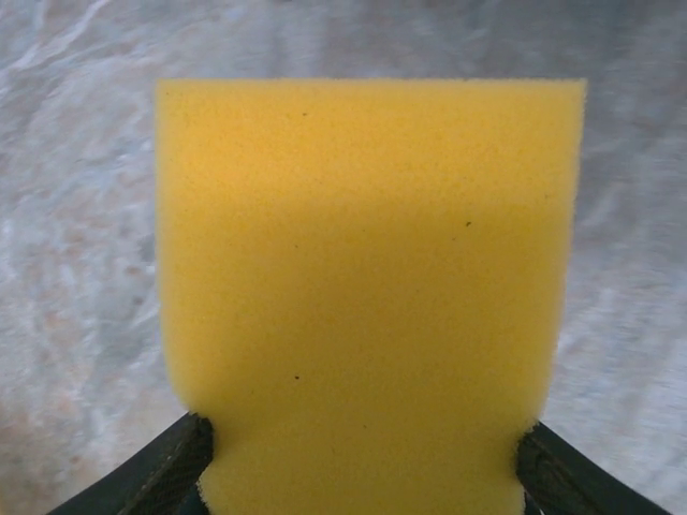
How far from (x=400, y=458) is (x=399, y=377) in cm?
1.6

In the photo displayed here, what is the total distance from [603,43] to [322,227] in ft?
0.701

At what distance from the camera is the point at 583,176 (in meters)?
0.200

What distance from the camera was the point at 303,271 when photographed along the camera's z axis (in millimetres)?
71

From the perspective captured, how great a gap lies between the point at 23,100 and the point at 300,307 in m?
0.288

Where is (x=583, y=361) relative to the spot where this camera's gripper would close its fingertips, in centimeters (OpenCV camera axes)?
(10.7, 1.3, 9.8)

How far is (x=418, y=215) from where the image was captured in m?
0.068

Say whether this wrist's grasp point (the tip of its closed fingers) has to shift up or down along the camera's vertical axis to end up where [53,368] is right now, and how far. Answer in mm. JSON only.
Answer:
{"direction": "down", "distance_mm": 28}

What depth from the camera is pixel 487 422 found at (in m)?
0.074

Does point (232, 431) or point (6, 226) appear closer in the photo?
point (232, 431)

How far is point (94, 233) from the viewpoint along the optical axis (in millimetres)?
240

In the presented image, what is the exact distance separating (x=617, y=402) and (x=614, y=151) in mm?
117

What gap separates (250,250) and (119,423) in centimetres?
21.0

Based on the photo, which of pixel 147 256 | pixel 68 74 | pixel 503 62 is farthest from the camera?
pixel 68 74

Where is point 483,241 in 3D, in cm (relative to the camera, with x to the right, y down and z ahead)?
(2.2, -0.3, 6.8)

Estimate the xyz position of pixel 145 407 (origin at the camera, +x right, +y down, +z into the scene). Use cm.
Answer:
(-10.9, 8.1, 22.5)

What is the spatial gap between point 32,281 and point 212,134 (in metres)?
0.242

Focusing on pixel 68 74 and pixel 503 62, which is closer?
pixel 503 62

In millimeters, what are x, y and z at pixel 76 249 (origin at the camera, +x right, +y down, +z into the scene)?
(-157, -5, 241)

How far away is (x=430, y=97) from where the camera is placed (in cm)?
6.5

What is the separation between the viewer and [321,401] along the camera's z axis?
7.5cm

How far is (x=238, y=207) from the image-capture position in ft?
0.229

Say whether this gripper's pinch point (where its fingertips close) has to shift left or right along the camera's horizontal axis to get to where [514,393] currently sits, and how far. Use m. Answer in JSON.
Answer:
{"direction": "right", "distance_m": 0.027}

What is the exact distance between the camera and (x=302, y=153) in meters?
0.068

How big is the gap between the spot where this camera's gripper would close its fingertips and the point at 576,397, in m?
0.145

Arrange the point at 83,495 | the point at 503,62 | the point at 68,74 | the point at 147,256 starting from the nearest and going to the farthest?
the point at 83,495
the point at 503,62
the point at 147,256
the point at 68,74
